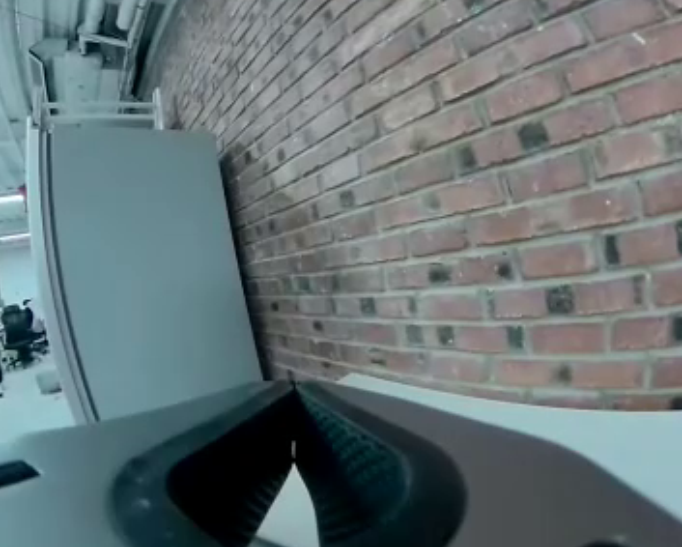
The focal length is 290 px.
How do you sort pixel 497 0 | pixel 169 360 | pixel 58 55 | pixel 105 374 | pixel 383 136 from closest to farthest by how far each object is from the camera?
pixel 497 0
pixel 383 136
pixel 105 374
pixel 169 360
pixel 58 55

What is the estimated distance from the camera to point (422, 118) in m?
0.456

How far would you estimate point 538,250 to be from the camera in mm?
394

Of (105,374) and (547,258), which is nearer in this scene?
(547,258)

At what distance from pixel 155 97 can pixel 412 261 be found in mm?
1423

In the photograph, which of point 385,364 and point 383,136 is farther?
point 385,364

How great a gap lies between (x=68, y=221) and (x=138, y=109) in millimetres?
963

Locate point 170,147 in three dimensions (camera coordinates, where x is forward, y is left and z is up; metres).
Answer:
(0.702, 0.485, 0.360)

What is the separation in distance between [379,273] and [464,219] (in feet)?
0.662

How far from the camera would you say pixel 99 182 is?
21.91 inches

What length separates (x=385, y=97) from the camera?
1.592ft

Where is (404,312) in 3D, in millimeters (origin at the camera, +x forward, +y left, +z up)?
(574, -124, -76)

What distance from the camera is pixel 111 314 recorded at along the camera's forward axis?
57.7 cm

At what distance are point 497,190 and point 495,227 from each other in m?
0.055

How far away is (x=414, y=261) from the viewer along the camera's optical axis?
1.761ft

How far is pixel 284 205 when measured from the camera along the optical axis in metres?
0.745

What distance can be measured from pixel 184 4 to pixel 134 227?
49.04 inches

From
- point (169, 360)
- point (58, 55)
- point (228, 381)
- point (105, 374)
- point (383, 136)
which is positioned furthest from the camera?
point (58, 55)

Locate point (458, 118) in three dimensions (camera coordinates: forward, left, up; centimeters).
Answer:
(41.6, -19.2, 23.7)

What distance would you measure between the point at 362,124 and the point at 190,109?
0.960 m

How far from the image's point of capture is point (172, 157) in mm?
706

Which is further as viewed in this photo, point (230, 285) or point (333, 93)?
point (230, 285)

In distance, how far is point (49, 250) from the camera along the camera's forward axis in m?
0.473
